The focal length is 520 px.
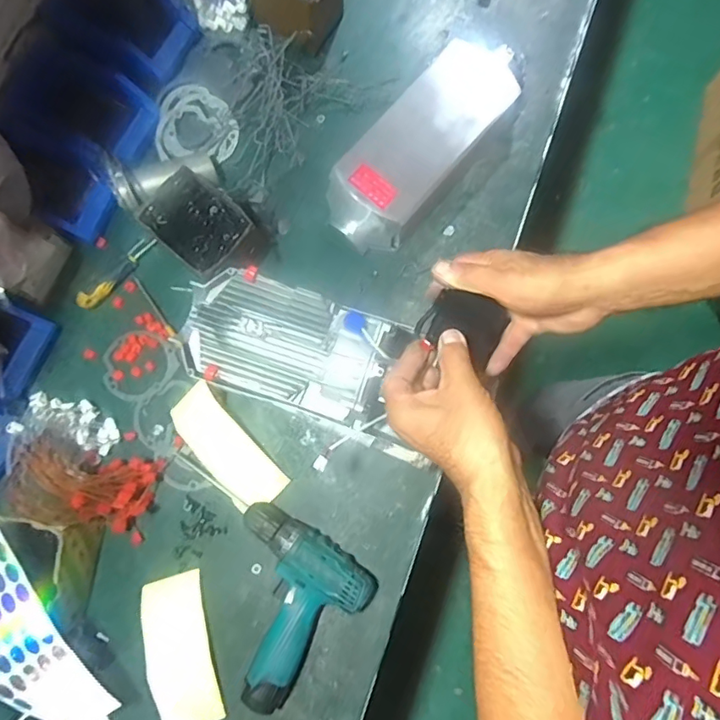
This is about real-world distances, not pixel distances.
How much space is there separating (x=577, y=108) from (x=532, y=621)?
1.575 m

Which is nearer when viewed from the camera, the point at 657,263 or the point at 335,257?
the point at 657,263

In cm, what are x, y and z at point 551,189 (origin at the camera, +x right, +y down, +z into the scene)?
(56.4, -50.4, 147.6)

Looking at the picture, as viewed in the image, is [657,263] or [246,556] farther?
[246,556]

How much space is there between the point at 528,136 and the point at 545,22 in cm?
21.0

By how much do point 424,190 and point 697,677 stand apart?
620 mm

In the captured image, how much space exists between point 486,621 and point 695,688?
5.77 inches

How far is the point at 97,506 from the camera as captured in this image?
66.8cm

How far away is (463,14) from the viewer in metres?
0.806

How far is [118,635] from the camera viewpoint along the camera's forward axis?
2.286ft

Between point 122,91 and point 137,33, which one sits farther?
point 137,33

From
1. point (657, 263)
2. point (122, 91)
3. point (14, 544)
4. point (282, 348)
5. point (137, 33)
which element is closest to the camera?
point (657, 263)

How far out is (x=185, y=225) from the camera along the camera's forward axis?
28.64 inches

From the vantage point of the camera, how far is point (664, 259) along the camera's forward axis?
0.356 metres

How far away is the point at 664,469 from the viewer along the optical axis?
29.2cm

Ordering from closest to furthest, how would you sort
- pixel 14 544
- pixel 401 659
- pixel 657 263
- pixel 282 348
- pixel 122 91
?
pixel 657 263
pixel 282 348
pixel 14 544
pixel 122 91
pixel 401 659

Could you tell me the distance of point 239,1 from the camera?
0.741 metres

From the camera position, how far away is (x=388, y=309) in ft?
2.436

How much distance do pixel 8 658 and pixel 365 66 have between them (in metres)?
0.914

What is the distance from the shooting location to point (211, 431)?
2.297ft

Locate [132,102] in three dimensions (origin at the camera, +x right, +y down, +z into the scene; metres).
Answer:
(-0.328, -0.373, 0.754)

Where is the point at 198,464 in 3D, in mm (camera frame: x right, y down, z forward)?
(-216, 140, 715)

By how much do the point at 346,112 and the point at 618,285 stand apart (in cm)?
57.8
